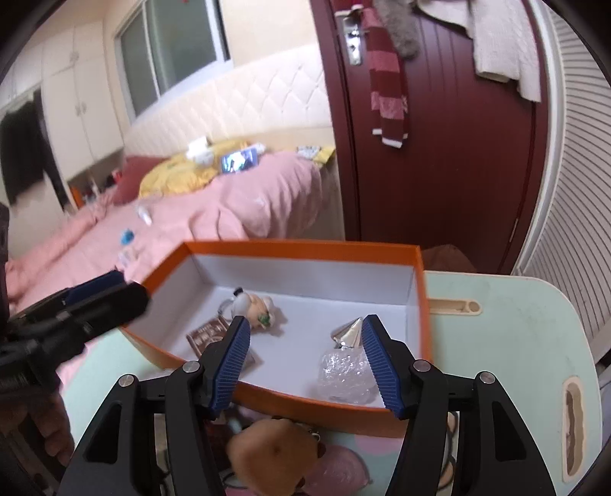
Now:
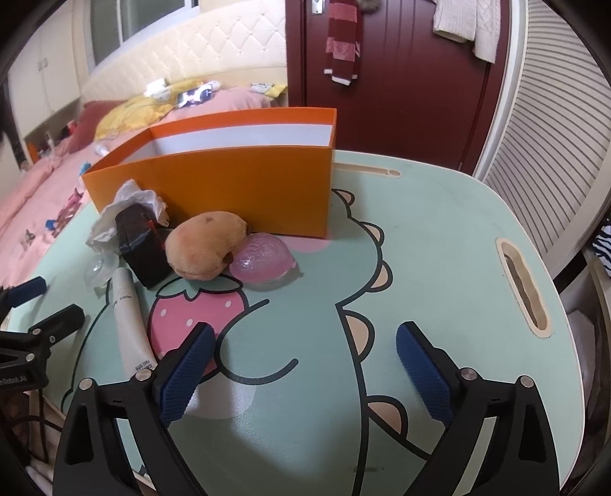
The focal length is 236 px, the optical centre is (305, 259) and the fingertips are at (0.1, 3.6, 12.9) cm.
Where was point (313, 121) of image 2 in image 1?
[390, 261]
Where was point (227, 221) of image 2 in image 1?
[296, 452]
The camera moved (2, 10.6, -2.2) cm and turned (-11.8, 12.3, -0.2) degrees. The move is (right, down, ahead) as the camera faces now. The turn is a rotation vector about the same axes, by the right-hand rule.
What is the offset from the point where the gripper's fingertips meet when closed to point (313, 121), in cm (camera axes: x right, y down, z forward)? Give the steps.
Match in image 1: (390, 261)
Lens distortion: too large to triangulate
Depth ≈ 21.8 cm
Right of the camera ≈ 0.9 cm
Down from the camera ≈ -14.5 cm
Offset = (right, down, depth) - fingertips = (0.9, -14.5, 21.8) - (0.1, 3.6, 12.9) = (0.8, -18.1, 8.9) cm
Between the fingers? no
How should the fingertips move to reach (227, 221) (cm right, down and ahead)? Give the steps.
Match in image 1: (296, 452)
Lens distortion: too large to triangulate
Depth ≈ 13.5 cm
Right of the camera ≈ -4.7 cm
Down from the camera ≈ -2.2 cm
Offset = (right, down, depth) - fingertips = (-4.7, -2.2, 13.5) - (0.1, 3.6, 12.9) = (-4.8, -5.8, 0.6) cm
Between the fingers? no
